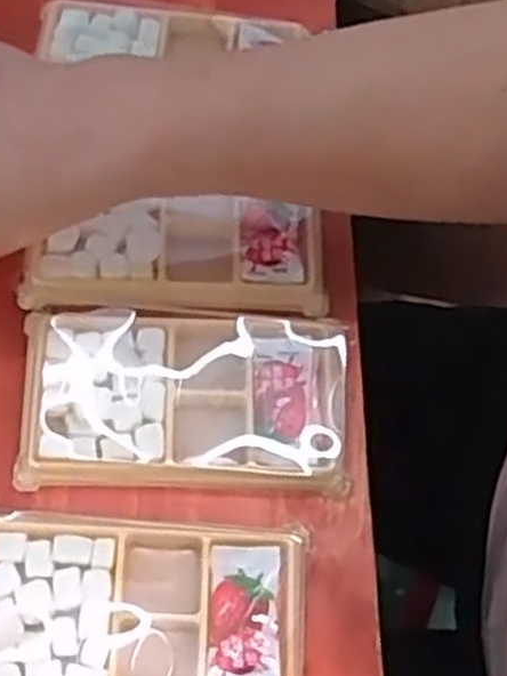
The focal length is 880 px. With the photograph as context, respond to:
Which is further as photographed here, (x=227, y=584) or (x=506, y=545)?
(x=506, y=545)

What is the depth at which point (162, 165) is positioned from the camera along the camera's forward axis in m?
0.317

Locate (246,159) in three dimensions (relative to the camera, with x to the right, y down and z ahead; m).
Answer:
(-0.003, -0.064, 0.325)

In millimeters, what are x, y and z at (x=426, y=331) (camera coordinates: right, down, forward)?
(115, -3, 605)

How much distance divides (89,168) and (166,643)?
0.180 metres

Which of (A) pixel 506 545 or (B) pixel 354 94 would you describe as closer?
(B) pixel 354 94

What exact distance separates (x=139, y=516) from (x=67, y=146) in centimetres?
15.0

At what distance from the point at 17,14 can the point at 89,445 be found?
241 millimetres

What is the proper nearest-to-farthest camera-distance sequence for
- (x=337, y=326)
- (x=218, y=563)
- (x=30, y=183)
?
(x=30, y=183) → (x=218, y=563) → (x=337, y=326)

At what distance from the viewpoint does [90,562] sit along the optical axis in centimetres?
34.0

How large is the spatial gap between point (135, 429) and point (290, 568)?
0.280 feet

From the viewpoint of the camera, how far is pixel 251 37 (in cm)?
45.8

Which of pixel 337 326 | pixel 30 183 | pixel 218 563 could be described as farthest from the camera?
pixel 337 326

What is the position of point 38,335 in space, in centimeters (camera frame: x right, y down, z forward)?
(-9.4, -0.1, 37.9)

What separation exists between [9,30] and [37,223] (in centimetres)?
18.6

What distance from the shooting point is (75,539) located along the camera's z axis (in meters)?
0.343

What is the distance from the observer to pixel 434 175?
0.340 metres

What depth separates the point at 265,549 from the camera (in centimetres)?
35.0

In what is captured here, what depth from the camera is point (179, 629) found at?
1.094 feet

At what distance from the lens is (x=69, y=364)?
0.371m

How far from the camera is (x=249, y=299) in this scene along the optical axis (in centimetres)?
40.0

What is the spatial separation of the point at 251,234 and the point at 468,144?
11.1 cm

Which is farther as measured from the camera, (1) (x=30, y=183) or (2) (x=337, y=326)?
(2) (x=337, y=326)
